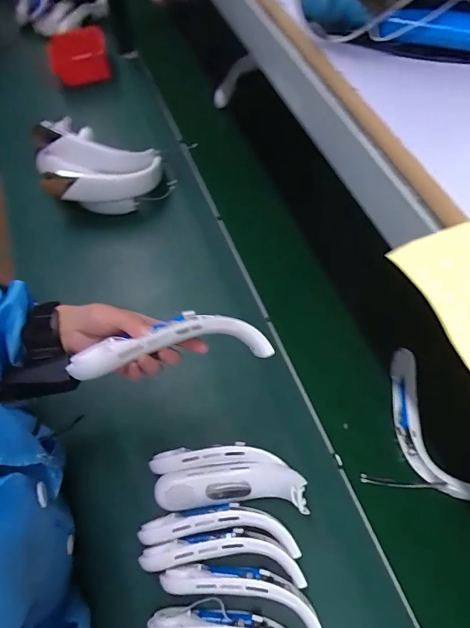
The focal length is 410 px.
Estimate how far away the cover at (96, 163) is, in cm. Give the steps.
Endpoints: (34, 132), (162, 179)
True size ≈ 25.9 cm
Apparent size = √((162 - 34)² + (179 - 132)²) = 136 px
Depth = focal length × true size / apparent size = 410 × 25.9 / 136 = 78.1 cm
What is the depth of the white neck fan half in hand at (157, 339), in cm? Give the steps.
Endpoints: (66, 365), (269, 340)
True size ≈ 20.0 cm
Apparent size = √((269 - 66)² + (365 - 340)²) = 205 px
Depth = focal length × true size / apparent size = 410 × 20.0 / 205 = 40.0 cm
